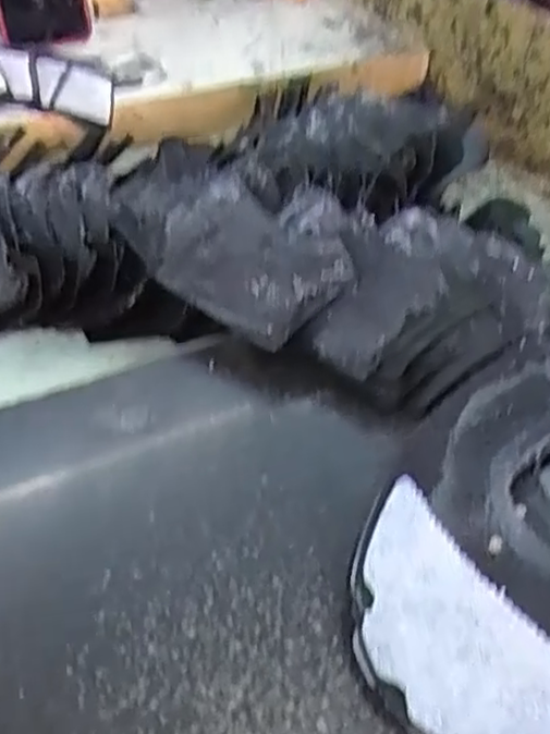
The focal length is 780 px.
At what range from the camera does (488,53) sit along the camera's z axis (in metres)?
0.678

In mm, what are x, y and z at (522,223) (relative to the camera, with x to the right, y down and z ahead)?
(173, -100, 537)

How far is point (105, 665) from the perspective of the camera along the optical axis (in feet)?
0.990

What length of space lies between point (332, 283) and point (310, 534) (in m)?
0.141

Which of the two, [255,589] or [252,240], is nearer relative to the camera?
[255,589]

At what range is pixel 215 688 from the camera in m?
0.295

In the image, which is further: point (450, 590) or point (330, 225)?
point (330, 225)

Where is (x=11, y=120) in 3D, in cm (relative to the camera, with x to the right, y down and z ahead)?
(-20.5, -19.2, 62.9)

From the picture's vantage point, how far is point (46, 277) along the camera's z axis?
492 millimetres

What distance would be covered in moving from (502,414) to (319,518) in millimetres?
99

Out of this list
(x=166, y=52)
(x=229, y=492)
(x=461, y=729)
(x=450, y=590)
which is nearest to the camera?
(x=461, y=729)

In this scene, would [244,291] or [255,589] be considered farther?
[244,291]

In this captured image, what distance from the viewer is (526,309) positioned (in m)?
0.397

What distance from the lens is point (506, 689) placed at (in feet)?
0.918

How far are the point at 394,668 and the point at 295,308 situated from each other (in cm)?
20.0

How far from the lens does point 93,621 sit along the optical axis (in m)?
0.315

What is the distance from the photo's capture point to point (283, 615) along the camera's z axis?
1.052ft

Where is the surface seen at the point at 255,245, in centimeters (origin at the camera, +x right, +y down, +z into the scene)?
(-1.0, -6.7, 43.7)

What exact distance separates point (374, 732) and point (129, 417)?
198mm

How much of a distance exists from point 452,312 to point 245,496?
14.2cm

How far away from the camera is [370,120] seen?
0.596m

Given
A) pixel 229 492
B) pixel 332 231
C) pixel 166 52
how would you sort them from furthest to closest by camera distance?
pixel 166 52 > pixel 332 231 > pixel 229 492

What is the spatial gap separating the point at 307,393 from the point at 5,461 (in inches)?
6.10
